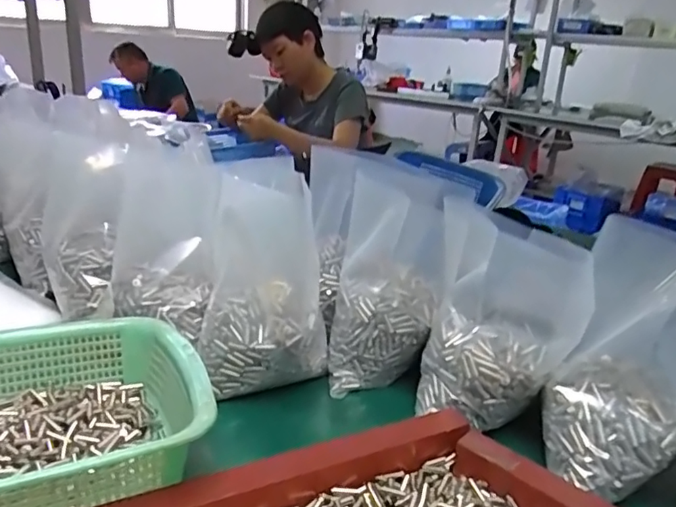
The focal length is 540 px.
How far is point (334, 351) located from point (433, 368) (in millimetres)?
118

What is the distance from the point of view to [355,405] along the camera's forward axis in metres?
0.572

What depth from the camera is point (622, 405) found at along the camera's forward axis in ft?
1.413

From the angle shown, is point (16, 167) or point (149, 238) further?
point (16, 167)

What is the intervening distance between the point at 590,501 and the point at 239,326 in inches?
13.02

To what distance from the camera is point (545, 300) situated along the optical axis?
480mm

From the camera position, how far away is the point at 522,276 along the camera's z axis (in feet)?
1.571

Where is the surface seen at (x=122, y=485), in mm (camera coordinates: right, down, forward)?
(-147, 157, 366)

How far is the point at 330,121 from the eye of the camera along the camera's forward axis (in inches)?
62.11

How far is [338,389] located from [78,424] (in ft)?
0.808

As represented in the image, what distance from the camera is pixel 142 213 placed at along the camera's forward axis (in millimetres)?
624

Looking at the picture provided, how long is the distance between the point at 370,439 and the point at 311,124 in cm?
129.2

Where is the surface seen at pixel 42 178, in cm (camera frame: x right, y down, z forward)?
(-40.5, -10.3, 74.0)

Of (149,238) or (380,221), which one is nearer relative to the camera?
(380,221)

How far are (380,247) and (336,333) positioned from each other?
10.7 cm

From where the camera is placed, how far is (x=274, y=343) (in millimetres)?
517

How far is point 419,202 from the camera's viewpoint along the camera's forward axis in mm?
561

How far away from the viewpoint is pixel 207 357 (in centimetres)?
53.3

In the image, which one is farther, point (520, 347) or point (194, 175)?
point (194, 175)

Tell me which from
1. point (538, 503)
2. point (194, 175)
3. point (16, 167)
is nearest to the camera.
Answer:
point (538, 503)

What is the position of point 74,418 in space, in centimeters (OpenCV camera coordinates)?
(-22.0, 13.8, 45.0)

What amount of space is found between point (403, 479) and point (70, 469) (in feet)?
0.819

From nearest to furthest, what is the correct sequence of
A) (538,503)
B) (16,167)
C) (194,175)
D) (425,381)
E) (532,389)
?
(538,503) < (532,389) < (425,381) < (194,175) < (16,167)
